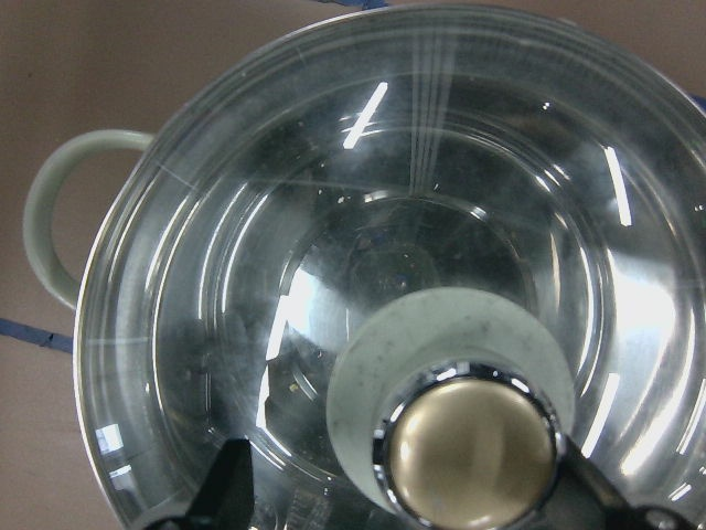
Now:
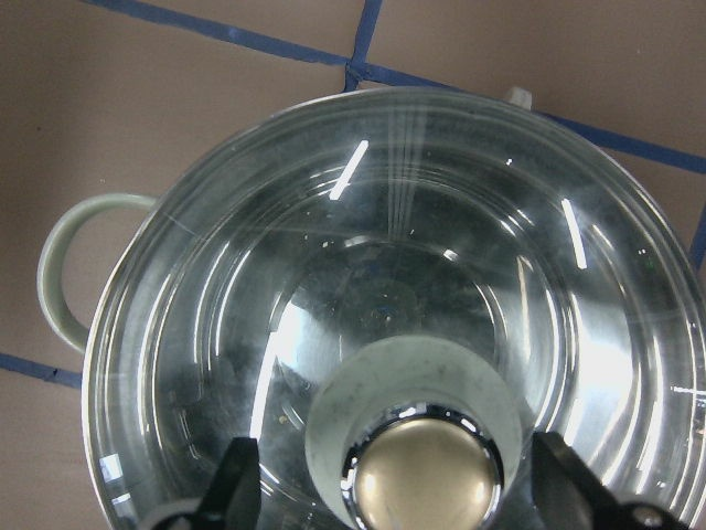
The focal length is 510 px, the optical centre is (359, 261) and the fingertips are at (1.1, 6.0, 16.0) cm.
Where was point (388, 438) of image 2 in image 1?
[426, 403]
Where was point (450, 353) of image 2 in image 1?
[495, 308]
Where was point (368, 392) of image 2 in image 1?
[400, 351]
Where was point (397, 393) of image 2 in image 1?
[434, 352]
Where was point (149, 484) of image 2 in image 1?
[150, 454]
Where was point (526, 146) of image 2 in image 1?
[580, 77]
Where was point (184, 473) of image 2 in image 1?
[188, 441]
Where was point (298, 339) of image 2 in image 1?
[310, 303]
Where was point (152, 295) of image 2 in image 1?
[152, 245]
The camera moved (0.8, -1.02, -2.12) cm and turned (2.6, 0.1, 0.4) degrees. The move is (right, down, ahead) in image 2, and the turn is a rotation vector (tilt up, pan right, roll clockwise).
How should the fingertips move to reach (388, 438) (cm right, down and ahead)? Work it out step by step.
In image 1: (426, 403)
Lens distortion: small
Corrected for the turn = (426, 403) rotated by (-2.6, -0.1, -0.4) degrees = (427, 428)
Disparity in x = 427 - 388 = 39 px
Pixels from centre = 427 - 359 = 68 px
Depth = (focal length · move right - pixels from centre · move ahead) / disparity = (510 · 0.8 - 68 · (-2.12)) / 39 = (408 - (-144.16)) / 39 = 552.16 / 39 = 14.2 cm
Right of the camera = (x - centre x) · depth / focal length = (388 - 359) · 14.2 / 510 = 0.8 cm
Down from the camera = (y - centre y) · depth / focal length = (438 - 261) · 14.2 / 510 = 4.9 cm
From the fingertips = (right, down, depth) - fingertips = (0.8, 4.9, 14.2) - (1.1, 6.0, 16.0) = (-0.3, -1.1, -1.8) cm
Between the fingers? maybe
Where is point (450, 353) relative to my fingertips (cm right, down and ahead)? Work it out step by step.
In image 1: (495, 308)
Lens distortion: small
Corrected for the turn = (495, 308) rotated by (-2.6, -0.1, -0.4) degrees = (495, 330)
Disparity in x = 495 - 450 = 45 px
Pixels from centre = 495 - 359 = 136 px
Depth = (focal length · move right - pixels from centre · move ahead) / disparity = (510 · 0.8 - 136 · (-2.12)) / 45 = (408 - (-288.32)) / 45 = 696.32 / 45 = 15.5 cm
Right of the camera = (x - centre x) · depth / focal length = (450 - 359) · 15.5 / 510 = 2.8 cm
Down from the camera = (y - centre y) · depth / focal length = (353 - 261) · 15.5 / 510 = 2.8 cm
From the fingertips = (right, down, depth) - fingertips = (2.8, 2.8, 15.5) - (1.1, 6.0, 16.0) = (1.7, -3.2, -0.5) cm
Between the fingers? no
